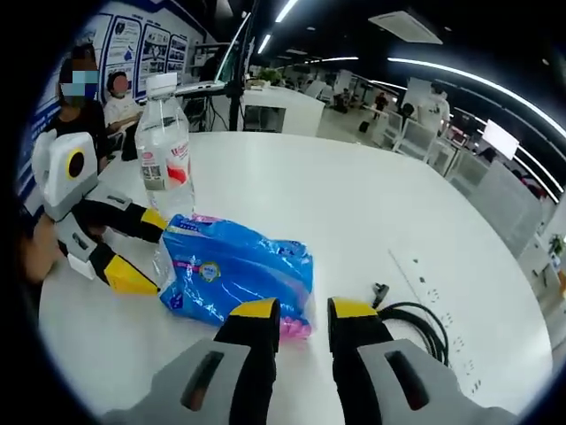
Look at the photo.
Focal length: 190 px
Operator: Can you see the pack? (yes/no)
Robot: yes
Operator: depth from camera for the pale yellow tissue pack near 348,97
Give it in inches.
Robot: There isn't a pale yellow tissue pack in this view.
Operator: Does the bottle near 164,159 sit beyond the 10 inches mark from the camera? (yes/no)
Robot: no
